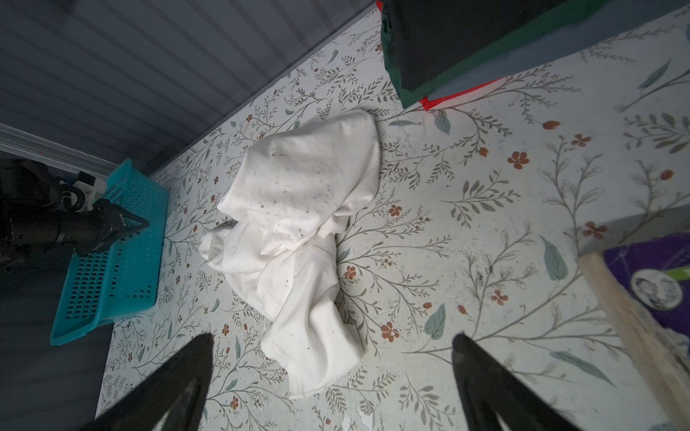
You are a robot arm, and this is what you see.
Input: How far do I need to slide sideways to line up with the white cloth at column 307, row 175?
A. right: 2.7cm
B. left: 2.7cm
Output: B
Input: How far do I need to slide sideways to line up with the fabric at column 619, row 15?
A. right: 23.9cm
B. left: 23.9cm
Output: A
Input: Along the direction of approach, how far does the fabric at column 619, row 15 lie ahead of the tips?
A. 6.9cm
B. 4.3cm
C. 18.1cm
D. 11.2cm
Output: C
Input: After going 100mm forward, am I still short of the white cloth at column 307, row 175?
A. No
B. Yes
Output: B
